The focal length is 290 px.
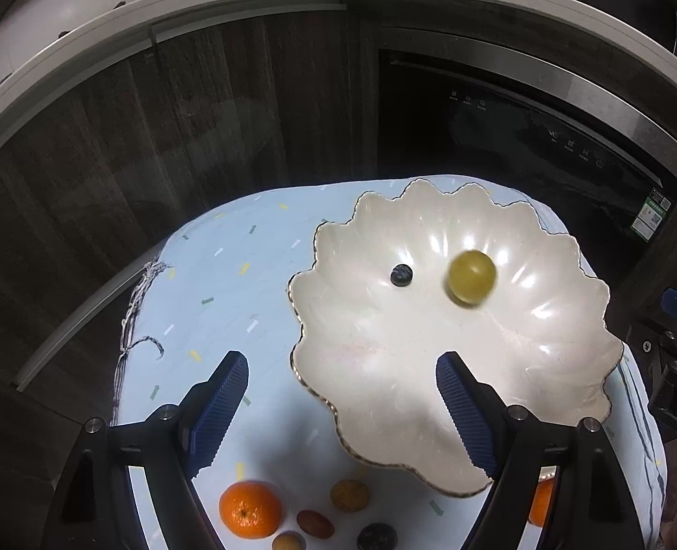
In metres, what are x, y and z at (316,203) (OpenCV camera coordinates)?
(-0.030, -0.096, 0.374)

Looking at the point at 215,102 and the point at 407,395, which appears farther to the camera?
the point at 215,102

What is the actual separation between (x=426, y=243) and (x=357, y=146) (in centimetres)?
44.5

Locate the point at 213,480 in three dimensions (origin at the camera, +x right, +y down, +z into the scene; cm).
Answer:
(-10.1, 16.4, 16.8)

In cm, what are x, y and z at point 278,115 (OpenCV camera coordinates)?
(-10.8, -28.7, 44.5)

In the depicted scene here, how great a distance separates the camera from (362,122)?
0.59 m

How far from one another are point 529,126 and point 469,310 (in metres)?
0.33

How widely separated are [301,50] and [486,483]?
0.60 meters

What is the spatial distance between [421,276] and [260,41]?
16.92 inches

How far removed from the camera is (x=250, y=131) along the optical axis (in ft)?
1.41

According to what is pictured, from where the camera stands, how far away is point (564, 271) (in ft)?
0.72

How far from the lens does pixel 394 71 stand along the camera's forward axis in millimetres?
447

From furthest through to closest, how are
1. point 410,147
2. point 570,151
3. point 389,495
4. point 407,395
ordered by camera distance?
point 410,147 → point 570,151 → point 407,395 → point 389,495

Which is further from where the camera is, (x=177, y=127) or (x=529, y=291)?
(x=177, y=127)

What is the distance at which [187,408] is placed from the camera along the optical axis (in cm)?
6.6

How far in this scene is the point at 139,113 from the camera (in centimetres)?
27.5

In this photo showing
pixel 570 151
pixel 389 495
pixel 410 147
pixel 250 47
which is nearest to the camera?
pixel 389 495

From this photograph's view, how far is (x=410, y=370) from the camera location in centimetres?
22.1

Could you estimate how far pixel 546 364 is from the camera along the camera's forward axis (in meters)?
0.20

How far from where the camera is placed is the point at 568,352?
19.0 cm

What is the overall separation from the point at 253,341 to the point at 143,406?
0.437 ft

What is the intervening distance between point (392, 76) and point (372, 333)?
500 millimetres
